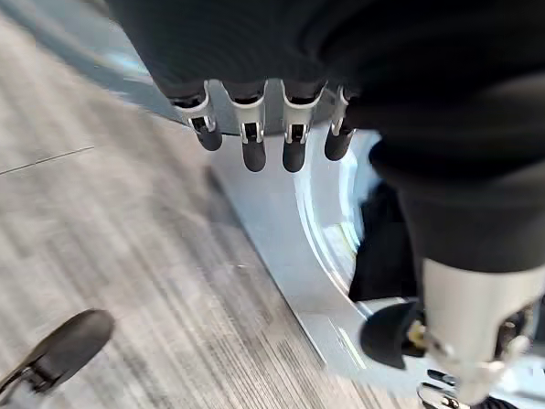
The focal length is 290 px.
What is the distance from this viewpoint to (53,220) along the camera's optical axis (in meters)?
0.431

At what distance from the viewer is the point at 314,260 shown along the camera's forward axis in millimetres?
456

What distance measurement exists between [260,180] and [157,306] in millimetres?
272

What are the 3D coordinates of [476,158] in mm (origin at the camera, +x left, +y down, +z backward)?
(-42, -9, -59)

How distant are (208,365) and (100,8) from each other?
508mm

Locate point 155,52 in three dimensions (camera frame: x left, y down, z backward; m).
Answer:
(0.029, -0.037, -0.074)

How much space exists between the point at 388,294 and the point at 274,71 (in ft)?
1.196

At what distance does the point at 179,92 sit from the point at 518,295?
0.119 metres

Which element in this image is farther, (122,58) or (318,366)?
(318,366)

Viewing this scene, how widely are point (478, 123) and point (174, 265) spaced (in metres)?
0.516

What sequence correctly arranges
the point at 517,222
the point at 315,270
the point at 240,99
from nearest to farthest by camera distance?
1. the point at 517,222
2. the point at 240,99
3. the point at 315,270

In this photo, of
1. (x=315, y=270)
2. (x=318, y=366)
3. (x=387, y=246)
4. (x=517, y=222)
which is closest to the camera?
(x=517, y=222)

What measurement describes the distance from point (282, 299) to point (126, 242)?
0.326 m

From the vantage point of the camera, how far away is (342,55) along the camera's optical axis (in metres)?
0.062

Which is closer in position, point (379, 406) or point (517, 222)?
point (517, 222)

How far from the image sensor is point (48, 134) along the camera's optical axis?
0.456 m

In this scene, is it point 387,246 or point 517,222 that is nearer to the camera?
point 517,222

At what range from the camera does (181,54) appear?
0.074 metres

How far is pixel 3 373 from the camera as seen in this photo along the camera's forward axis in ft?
1.153

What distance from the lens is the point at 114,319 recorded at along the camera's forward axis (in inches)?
17.21

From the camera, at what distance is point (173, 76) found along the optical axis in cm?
8.4

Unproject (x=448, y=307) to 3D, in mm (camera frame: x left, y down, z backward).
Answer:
(-58, 34, -92)

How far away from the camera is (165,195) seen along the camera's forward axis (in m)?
0.534
